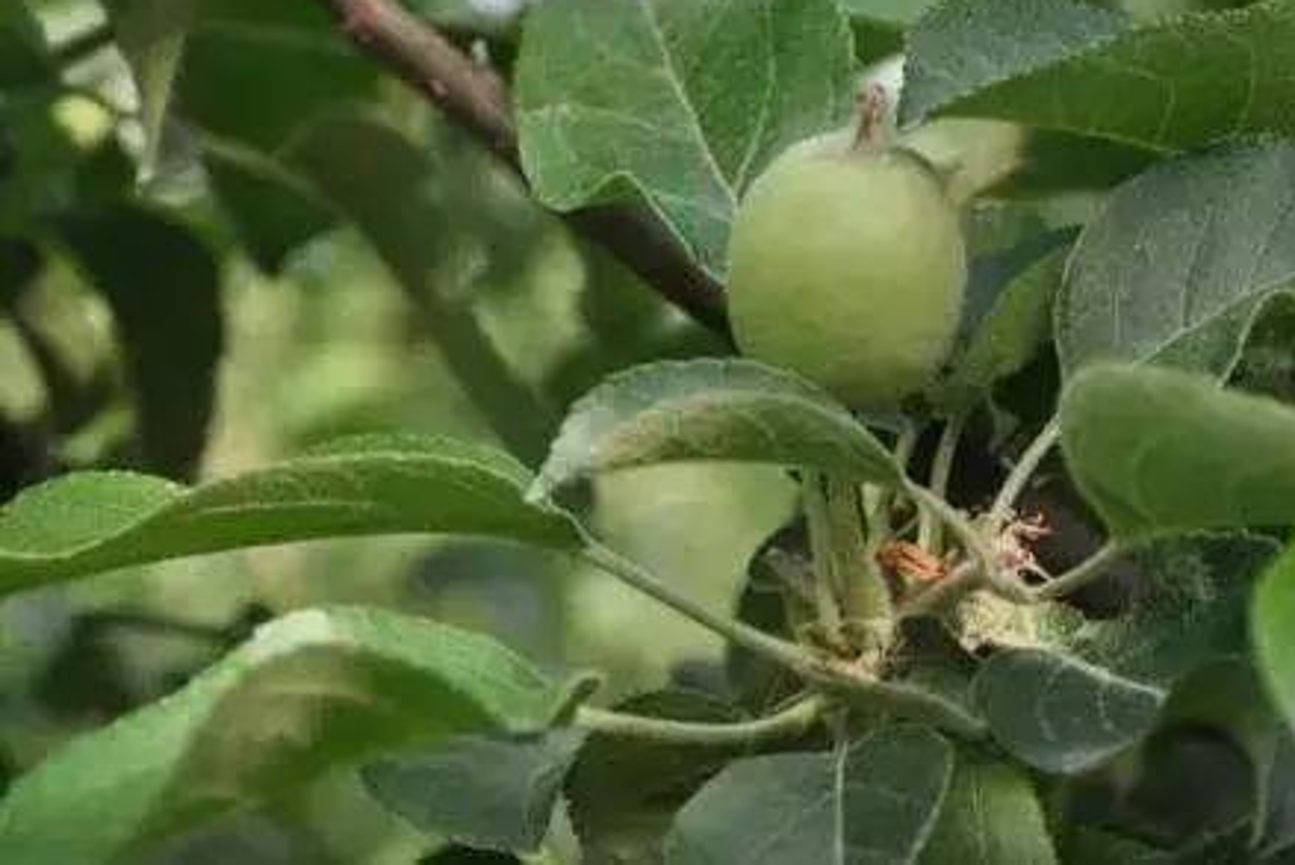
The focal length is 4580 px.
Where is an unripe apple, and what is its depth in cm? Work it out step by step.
Position in the image: (848, 270)
Edge pixels: (821, 140), (877, 405)
Size in pixels = sqrt((877 - 821)^2 + (405 - 140)^2) = 271 px
Physical size: about 3.0 cm
Depth = focal length * physical size / size in pixels = 4580 * 3.0 / 271 = 50.7 cm
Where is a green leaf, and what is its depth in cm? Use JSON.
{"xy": [1157, 72], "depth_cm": 50.9}
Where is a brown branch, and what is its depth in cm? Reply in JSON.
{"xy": [417, 51], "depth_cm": 65.6}
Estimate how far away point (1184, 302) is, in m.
0.504
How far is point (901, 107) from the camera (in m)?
0.511
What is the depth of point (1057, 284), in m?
0.530
